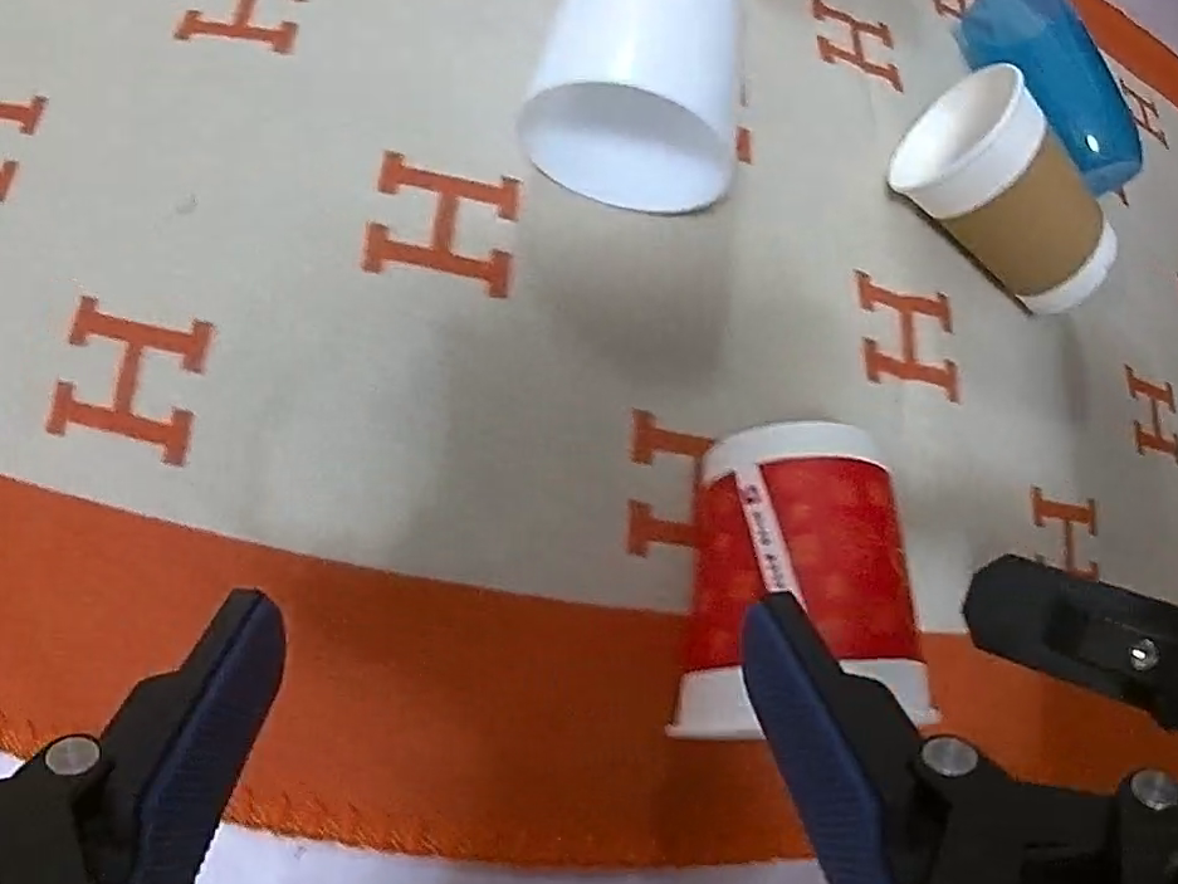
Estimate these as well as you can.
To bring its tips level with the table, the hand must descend 9 centimetres.
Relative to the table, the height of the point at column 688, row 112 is 6 centimetres.
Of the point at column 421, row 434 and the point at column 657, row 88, the point at column 421, row 434 is lower.
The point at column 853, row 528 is 6 centimetres above the table.
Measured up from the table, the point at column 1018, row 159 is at 6 centimetres.
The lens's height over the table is 22 centimetres.
